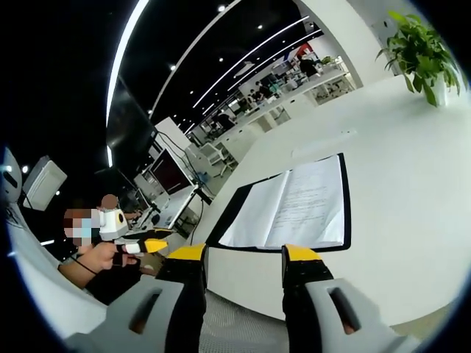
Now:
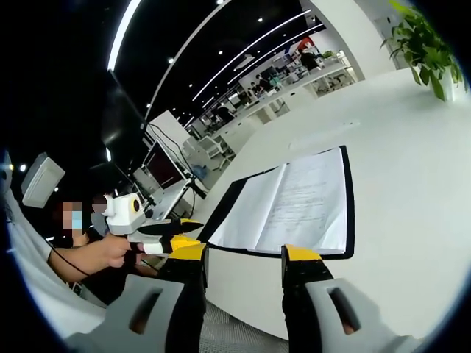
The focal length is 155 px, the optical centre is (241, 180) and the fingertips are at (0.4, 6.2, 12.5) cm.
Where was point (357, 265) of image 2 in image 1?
[354, 255]
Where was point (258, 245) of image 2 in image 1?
[267, 243]
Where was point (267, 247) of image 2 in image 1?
[275, 244]
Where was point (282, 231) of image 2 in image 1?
[289, 229]
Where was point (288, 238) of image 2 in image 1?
[293, 235]
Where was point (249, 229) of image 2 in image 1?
[258, 229]
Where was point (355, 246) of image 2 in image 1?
[352, 239]
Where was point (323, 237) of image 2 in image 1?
[324, 231]
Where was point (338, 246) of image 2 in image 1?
[337, 239]
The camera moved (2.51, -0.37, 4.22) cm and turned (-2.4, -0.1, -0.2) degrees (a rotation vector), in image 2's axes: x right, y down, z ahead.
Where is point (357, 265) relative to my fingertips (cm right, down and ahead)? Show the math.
Match in image 1: (354, 255)
Lens distortion: too large to triangulate
Estimated depth ≈ 15.2 cm
Right of the camera ≈ 16.7 cm
Down from the camera ≈ 12.4 cm
From the fingertips = (right, down, depth) - fingertips = (16.7, 12.4, 15.2) - (0.4, 6.2, 12.5) = (16.3, 6.2, 2.7) cm
Would closing now pinch that exact spot? no
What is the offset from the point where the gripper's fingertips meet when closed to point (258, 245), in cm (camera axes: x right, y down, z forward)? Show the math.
Match in image 1: (267, 243)
Lens distortion: small
With the camera's turn undone = (267, 243) rotated by (2.4, 0.1, 0.2) degrees = (267, 236)
Parallax in x = 267 - 258 = 9 px, too small to triangulate
Estimated depth ≈ 30.7 cm
Right of the camera ≈ 3.6 cm
Down from the camera ≈ 14.0 cm
From the fingertips = (right, down, depth) - fingertips = (3.6, 14.0, 30.7) - (0.4, 6.2, 12.5) = (3.2, 7.8, 18.2) cm
Would closing now pinch that exact spot? no
